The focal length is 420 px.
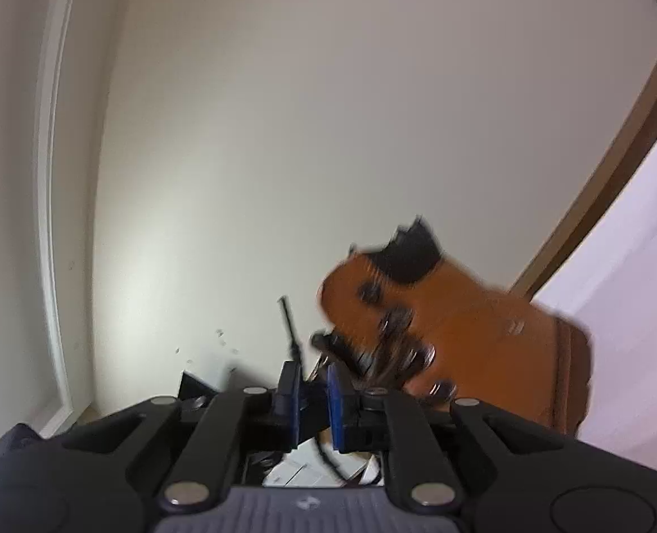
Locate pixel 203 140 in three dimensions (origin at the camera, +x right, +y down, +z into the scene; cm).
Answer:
(-63.5, -64.9, 200.9)

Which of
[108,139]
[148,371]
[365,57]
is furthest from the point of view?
[148,371]

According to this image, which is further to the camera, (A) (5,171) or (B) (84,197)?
(B) (84,197)

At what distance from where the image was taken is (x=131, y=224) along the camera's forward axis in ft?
7.901

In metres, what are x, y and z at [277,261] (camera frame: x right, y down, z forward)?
(-0.277, -0.028, 2.247)

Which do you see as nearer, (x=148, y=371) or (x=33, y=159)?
(x=33, y=159)

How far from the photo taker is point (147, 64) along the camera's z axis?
186.7 cm

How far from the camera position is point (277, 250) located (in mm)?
2205

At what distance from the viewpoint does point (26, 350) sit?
7.779ft

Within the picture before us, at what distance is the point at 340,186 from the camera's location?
193.9 centimetres

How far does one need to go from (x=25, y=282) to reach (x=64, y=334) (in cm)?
69.8

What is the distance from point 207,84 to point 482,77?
1.270 m

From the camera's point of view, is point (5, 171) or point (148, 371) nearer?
point (5, 171)

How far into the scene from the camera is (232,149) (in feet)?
6.534

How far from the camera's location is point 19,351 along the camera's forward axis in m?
2.298

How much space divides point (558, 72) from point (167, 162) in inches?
78.04

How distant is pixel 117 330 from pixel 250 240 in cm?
159.4

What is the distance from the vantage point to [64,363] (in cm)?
280.2

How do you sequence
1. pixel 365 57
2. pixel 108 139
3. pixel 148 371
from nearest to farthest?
pixel 365 57, pixel 108 139, pixel 148 371

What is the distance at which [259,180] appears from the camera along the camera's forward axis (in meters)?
2.036

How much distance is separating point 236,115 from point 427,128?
0.900 meters

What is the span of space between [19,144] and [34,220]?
0.521m

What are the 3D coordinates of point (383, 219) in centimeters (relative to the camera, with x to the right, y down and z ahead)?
(26.2, -22.4, 196.1)
